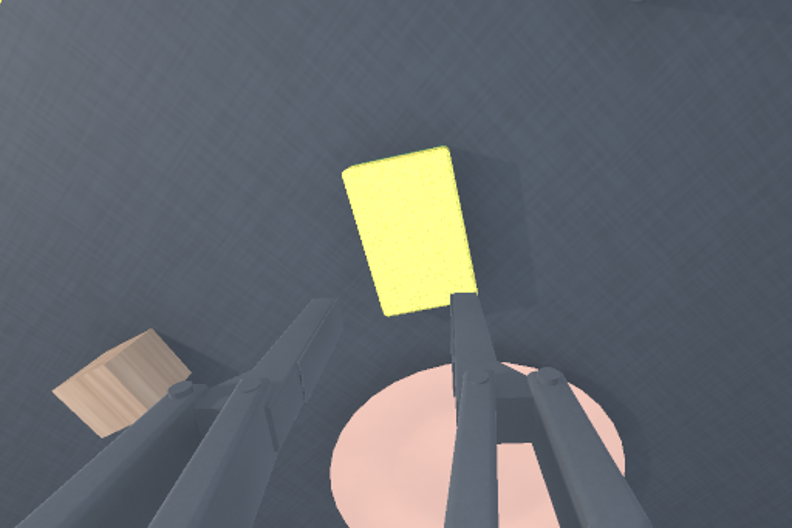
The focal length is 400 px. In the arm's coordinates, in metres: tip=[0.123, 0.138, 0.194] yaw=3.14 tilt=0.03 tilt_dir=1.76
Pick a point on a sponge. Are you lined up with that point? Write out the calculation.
Sponge: pixel (412, 229)
Going straight down, the gripper lands at: (416, 221)
Error right in the image ≈ -0.004 m
Error up in the image ≈ -0.005 m
Image right, in the arm's axes = (cos(yaw), sin(yaw)) = (cos(3.14), sin(3.14)) = (-1.000, 0.002)
Image up, in the arm's axes = (-sin(yaw), cos(yaw)) = (-0.002, -1.000)
Move = error right * image right + error up * image up = -0.004 * (-1.000, 0.002) + (-0.005) * (-0.002, -1.000) = (0.004, 0.005) m
Target = tip + move = (0.123, 0.138) + (0.004, 0.005) = (0.127, 0.143) m
Distance to move = sqrt(0.004^2 + 0.005^2) = 0.006 m
Lined up (within 0.02 m)? 0.006 < 0.02, so yes
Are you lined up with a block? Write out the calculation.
Block: pixel (122, 383)
Going straight down, the gripper lands at: (416, 221)
Error right in the image ≈ -0.201 m
Error up in the image ≈ -0.095 m
Image right, in the arm's axes = (cos(yaw), sin(yaw)) = (cos(3.14), sin(3.14)) = (-1.000, 0.002)
Image up, in the arm's axes = (-sin(yaw), cos(yaw)) = (-0.002, -1.000)
Move = error right * image right + error up * image up = -0.201 * (-1.000, 0.002) + (-0.095) * (-0.002, -1.000) = (0.201, 0.095) m
Target = tip + move = (0.123, 0.138) + (0.201, 0.095) = (0.324, 0.233) m
Distance to move = sqrt(0.201^2 + 0.095^2) = 0.222 m
Lined up (within 0.02 m)? 0.222 >= 0.02, so no
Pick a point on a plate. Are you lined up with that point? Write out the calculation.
Plate: pixel (415, 468)
Going straight down, the gripper lands at: (416, 221)
Error right in the image ≈ -0.021 m
Error up in the image ≈ -0.228 m
Image right, in the arm's axes = (cos(yaw), sin(yaw)) = (cos(3.14), sin(3.14)) = (-1.000, 0.002)
Image up, in the arm's axes = (-sin(yaw), cos(yaw)) = (-0.002, -1.000)
Move = error right * image right + error up * image up = -0.021 * (-1.000, 0.002) + (-0.228) * (-0.002, -1.000) = (0.021, 0.228) m
Target = tip + move = (0.123, 0.138) + (0.021, 0.228) = (0.144, 0.366) m
Distance to move = sqrt(0.021^2 + 0.228^2) = 0.229 m
Lined up (within 0.02 m)? 0.229 >= 0.02, so no
